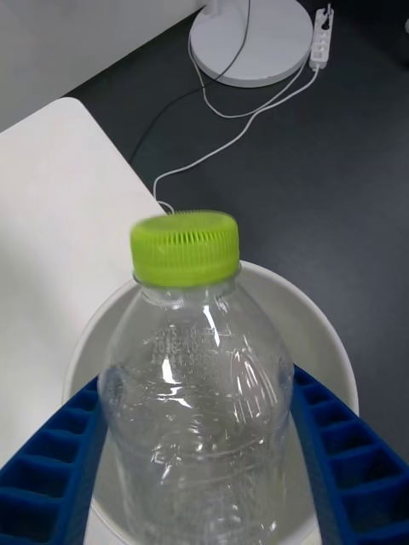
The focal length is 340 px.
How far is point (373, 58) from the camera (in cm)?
150.5
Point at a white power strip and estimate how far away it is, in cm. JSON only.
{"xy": [323, 27], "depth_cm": 153.1}
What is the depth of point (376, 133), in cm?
138.5
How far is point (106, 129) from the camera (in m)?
1.511
